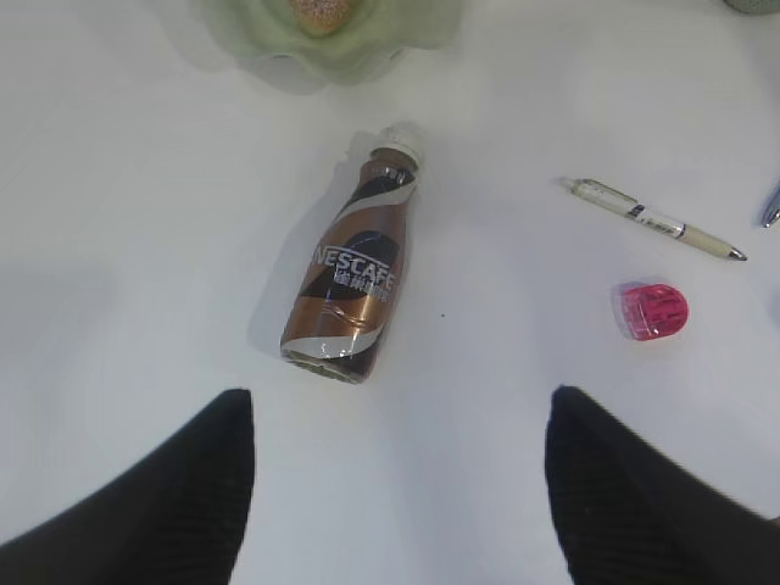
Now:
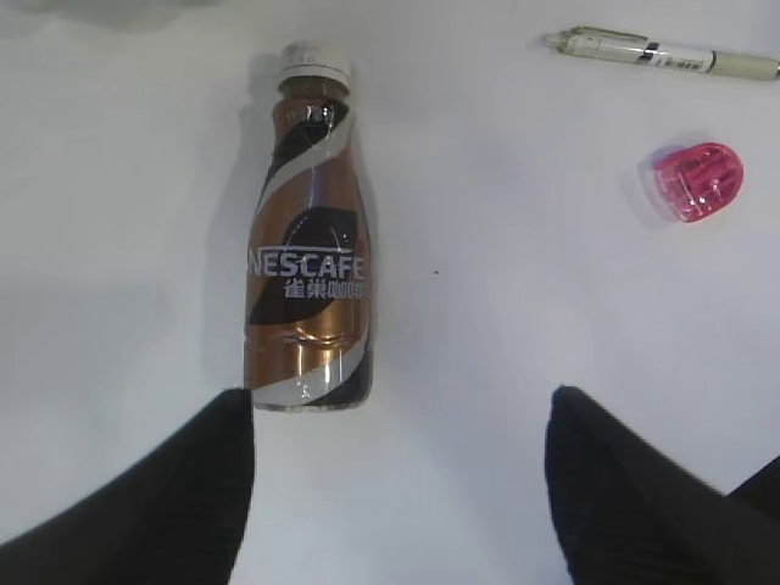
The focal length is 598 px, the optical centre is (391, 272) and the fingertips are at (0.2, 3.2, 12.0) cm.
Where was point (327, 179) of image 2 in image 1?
[387, 217]
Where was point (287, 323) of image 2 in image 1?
[329, 299]
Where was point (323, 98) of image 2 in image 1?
[399, 166]
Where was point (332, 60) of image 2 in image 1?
[413, 145]
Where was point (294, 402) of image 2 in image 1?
[316, 355]
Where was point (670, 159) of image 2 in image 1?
[635, 289]
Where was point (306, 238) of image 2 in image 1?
[361, 248]
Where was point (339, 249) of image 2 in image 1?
[381, 263]
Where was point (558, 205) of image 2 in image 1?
[545, 298]
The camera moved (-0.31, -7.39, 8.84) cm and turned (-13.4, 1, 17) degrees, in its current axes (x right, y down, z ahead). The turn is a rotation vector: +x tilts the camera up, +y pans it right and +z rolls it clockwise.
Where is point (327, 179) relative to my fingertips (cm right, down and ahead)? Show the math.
In image 1: (387, 217)
Lens distortion: small
Without the rotation = (387, 217) rotated by (13.4, -1, -17) degrees = (338, 78)
Parallax in y = 78 - 179 = -101 px
Pixels from centre = 78 - 272 = -194 px
Depth = (focal length * move down - pixels from centre * move ahead) / parallax = (598 * (-7.39) - (-194) * 8.84) / (-101) = (-4419.22 - (-1714.96)) / (-101) = -2704.26 / (-101) = 26.8 cm
Right of the camera = (x - centre x) * depth / focal length = (327 - 391) * 26.8 / 598 = -2.9 cm
Down from the camera = (y - centre y) * depth / focal length = (179 - 272) * 26.8 / 598 = -4.2 cm
Offset = (right, down, depth) - fingertips = (-2.9, -4.2, 26.8) - (0.2, 3.2, 12.0) = (-3.1, -7.4, 14.8) cm
Between the fingers? no
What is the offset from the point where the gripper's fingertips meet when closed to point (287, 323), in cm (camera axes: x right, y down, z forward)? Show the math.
In image 1: (329, 299)
Lens distortion: small
Without the rotation = (329, 299) rotated by (13.4, -1, -17) degrees = (308, 179)
Parallax in y = 179 - 323 = -144 px
Pixels from centre = 179 - 272 = -93 px
Depth = (focal length * move down - pixels from centre * move ahead) / parallax = (598 * (-7.39) - (-93) * 8.84) / (-144) = (-4419.22 - (-822.12)) / (-144) = -3597.1 / (-144) = 25.0 cm
Right of the camera = (x - centre x) * depth / focal length = (287 - 391) * 25.0 / 598 = -4.3 cm
Down from the camera = (y - centre y) * depth / focal length = (323 - 272) * 25.0 / 598 = 2.1 cm
Offset = (right, down, depth) - fingertips = (-4.3, 2.1, 25.0) - (0.2, 3.2, 12.0) = (-4.5, -1.1, 13.0) cm
Between the fingers? no
